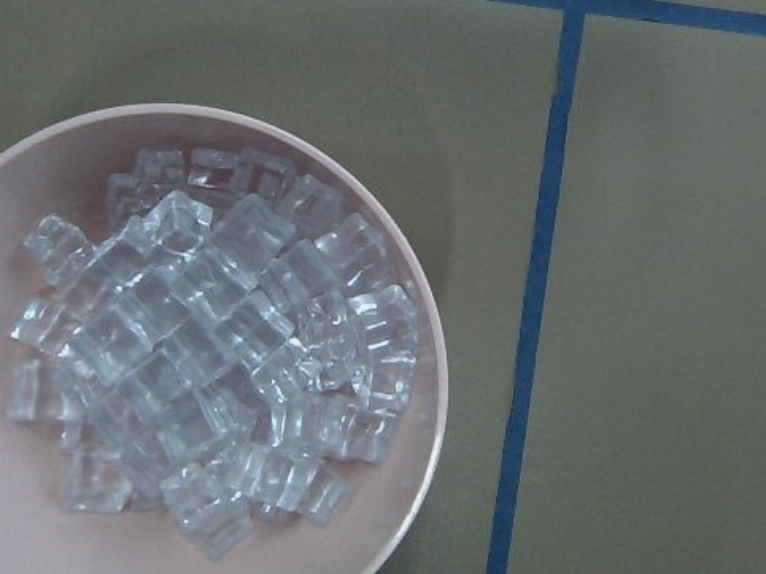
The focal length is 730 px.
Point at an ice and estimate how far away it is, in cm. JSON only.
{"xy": [40, 399], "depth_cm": 31.5}
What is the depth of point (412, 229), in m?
0.36
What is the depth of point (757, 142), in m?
0.36
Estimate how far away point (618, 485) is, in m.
0.36
